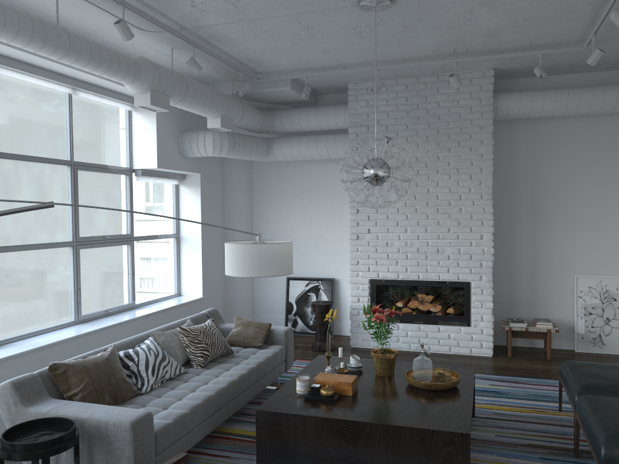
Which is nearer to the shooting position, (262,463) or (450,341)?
(262,463)

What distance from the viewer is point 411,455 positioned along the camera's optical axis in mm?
3100

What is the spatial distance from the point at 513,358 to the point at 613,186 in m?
2.28

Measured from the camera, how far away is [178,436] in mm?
3288

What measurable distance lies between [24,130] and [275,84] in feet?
61.8

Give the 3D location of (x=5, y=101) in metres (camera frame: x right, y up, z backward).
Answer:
(-11.39, 4.91, -20.11)

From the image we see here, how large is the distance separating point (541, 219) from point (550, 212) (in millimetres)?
121

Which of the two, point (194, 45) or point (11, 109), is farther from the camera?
point (11, 109)

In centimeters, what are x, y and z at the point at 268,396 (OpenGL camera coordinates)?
(-36, -147, -479)

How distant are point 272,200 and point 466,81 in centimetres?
295

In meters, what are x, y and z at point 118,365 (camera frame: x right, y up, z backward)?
(-1.31, -0.91, -3.67)

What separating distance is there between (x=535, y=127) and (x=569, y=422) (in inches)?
141

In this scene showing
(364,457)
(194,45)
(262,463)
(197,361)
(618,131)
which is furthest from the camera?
(618,131)

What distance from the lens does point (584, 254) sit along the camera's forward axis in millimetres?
6243

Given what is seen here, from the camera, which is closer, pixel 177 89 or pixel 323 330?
pixel 177 89

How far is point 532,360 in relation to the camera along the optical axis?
19.3 feet

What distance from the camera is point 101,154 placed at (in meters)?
25.1

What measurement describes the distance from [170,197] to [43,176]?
1896 cm

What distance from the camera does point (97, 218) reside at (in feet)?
80.5

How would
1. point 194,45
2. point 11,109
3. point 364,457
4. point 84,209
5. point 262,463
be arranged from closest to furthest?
point 364,457 < point 262,463 < point 194,45 < point 11,109 < point 84,209

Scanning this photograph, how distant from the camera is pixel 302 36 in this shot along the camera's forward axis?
4.79m

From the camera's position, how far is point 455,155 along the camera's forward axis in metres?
6.09

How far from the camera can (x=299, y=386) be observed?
368cm
